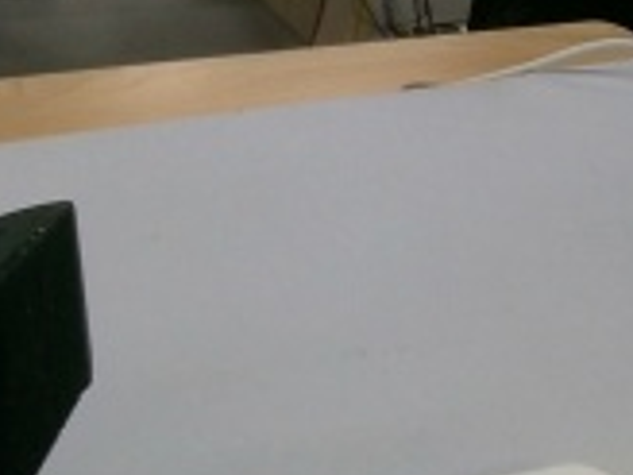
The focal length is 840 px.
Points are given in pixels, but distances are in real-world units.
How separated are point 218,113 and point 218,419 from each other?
0.650 feet

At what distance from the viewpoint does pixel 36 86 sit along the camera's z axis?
0.460 metres

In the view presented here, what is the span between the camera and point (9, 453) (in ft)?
0.271

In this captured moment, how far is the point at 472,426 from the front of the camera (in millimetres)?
297

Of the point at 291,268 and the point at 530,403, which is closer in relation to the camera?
the point at 530,403

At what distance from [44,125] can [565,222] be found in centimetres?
26.7

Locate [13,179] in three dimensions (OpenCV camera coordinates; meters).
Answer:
(-0.132, -0.026, 0.370)

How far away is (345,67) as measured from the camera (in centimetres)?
53.1

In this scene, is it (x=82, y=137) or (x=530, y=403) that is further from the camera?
(x=82, y=137)

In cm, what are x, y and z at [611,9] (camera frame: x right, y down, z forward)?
(47.3, -36.4, 130.1)

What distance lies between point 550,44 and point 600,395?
367 millimetres

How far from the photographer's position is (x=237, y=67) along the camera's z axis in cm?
51.1

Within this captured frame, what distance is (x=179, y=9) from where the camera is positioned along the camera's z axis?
1904 mm

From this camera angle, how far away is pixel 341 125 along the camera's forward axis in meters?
0.446

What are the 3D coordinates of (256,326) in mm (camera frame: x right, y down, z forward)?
(-22, 33, 321)

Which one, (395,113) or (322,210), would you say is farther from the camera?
(395,113)

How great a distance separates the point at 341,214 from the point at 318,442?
0.129 m

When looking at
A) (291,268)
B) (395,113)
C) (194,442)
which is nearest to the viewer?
(194,442)

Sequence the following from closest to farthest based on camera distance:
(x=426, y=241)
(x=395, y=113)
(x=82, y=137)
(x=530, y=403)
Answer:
1. (x=530, y=403)
2. (x=426, y=241)
3. (x=82, y=137)
4. (x=395, y=113)

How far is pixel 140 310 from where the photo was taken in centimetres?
31.9

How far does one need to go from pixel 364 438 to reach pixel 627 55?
1.326 ft

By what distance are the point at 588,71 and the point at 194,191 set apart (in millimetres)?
307

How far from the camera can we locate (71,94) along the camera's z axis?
0.458 m
